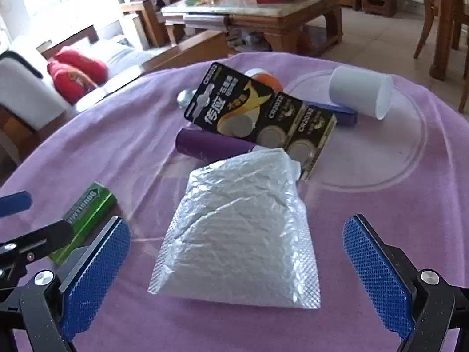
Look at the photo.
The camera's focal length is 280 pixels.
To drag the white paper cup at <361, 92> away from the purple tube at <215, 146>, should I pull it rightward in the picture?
Yes.
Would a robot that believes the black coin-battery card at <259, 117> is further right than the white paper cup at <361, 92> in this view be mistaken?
Yes.
